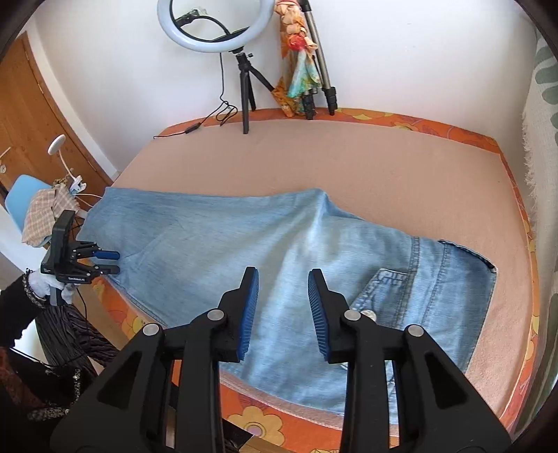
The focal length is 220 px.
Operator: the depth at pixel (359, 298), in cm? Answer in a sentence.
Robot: I'd estimate 20.4 centimetres.
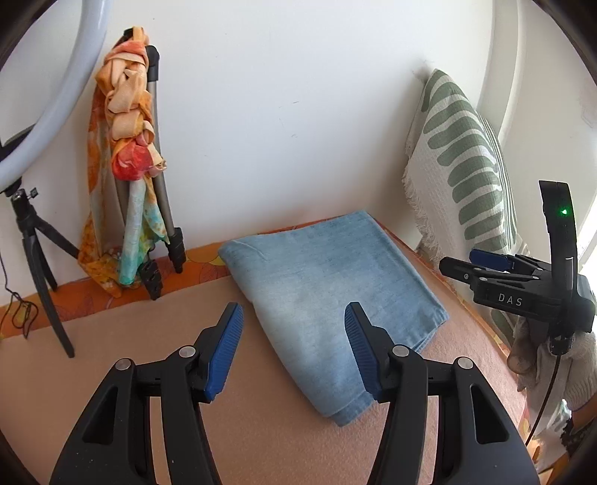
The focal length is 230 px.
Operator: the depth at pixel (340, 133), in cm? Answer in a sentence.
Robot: I'd estimate 34.8 centimetres.
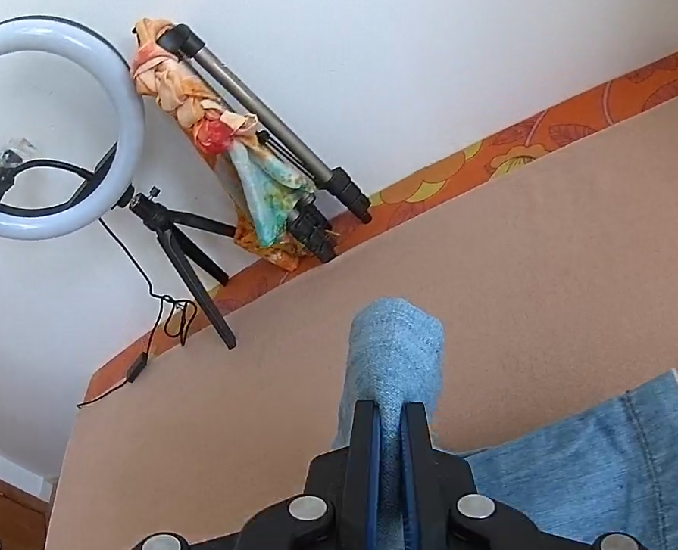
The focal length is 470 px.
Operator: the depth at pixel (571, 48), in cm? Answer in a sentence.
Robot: I'd estimate 40.5 centimetres.
